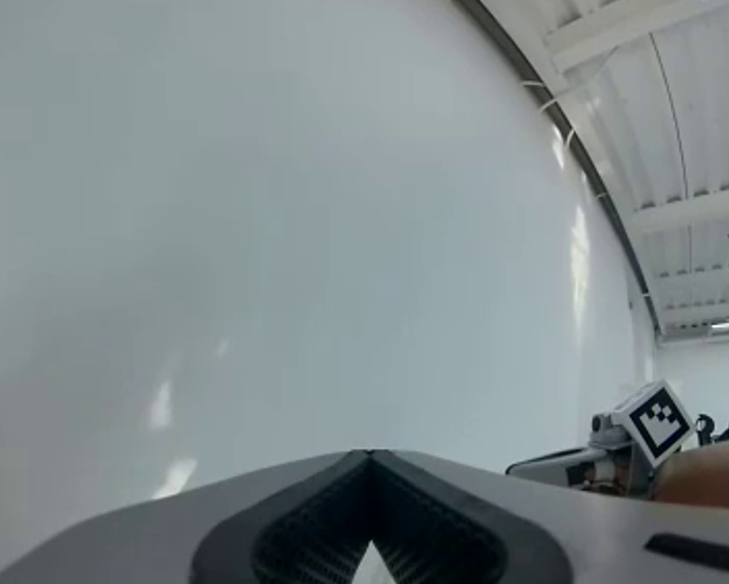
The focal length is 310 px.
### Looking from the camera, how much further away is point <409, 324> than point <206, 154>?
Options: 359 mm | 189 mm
189 mm

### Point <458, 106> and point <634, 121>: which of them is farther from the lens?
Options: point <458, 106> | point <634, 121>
point <634, 121>

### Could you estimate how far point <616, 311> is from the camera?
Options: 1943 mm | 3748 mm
1943 mm

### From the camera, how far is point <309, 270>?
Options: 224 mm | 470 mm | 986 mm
470 mm

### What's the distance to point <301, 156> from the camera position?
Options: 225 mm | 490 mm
490 mm

